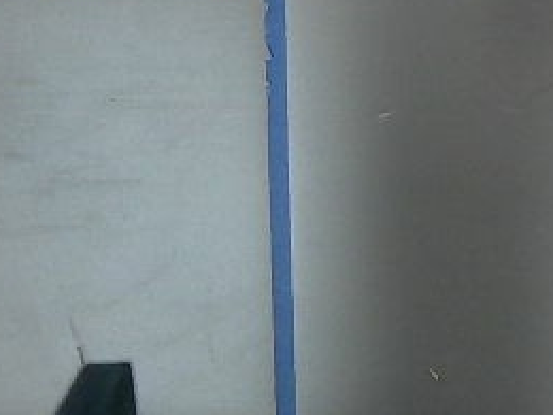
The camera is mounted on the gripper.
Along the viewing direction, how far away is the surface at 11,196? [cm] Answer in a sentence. I'd estimate 49.2cm.
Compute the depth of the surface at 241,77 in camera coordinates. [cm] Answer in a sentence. Its depth is about 46.7cm.
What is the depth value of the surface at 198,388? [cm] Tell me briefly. Roughly 51.1cm from the viewpoint.
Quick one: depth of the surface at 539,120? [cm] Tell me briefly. Roughly 46.1cm.
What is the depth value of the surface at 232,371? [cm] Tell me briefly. Somewhere near 50.7cm.
